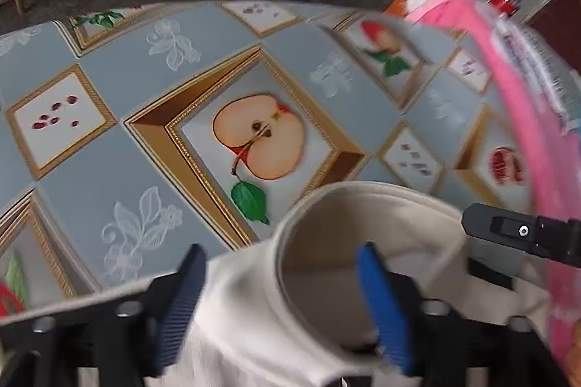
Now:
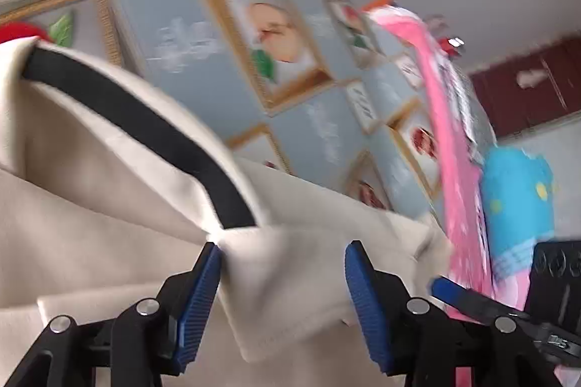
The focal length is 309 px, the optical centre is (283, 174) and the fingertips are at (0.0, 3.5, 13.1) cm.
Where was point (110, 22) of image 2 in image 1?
[50, 248]
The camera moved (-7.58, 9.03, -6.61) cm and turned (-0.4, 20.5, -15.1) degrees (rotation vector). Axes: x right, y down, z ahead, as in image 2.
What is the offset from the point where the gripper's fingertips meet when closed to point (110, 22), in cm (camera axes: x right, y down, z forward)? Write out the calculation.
In image 1: (50, 248)
Lens distortion: too large to triangulate
Depth by eye ≈ 14.6 cm
Right of the camera ≈ -10.3 cm
Down from the camera ≈ -9.0 cm
From the fingertips = (right, down, depth) − fingertips = (-10.3, -9.0, 14.6) − (0.0, 3.5, 13.1) = (-10.3, -12.5, 1.5) cm
Is that point where the fingertips would close? no
